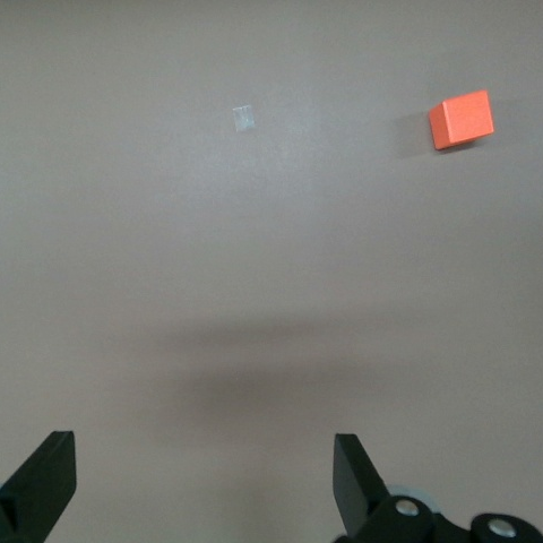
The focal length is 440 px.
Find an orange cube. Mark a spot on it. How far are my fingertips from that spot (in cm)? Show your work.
Where the fingertips would meet: at (206, 442), depth ≈ 16.4 cm
Orange cube: at (460, 119), depth ≈ 49.6 cm
Forward = object depth - fingertip depth = 49.6 - 16.4 = 33.2 cm
Right of the fingertips ≈ 26.9 cm
Down from the fingertips ≈ -24.1 cm
Total distance = sqrt(forward^2 + right^2 + down^2) = sqrt(33.2^2 + 26.9^2 + (-24.1)^2) = 49.1 cm
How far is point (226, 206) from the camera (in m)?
0.57
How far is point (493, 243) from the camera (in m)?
0.55
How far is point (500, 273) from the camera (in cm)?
55.4
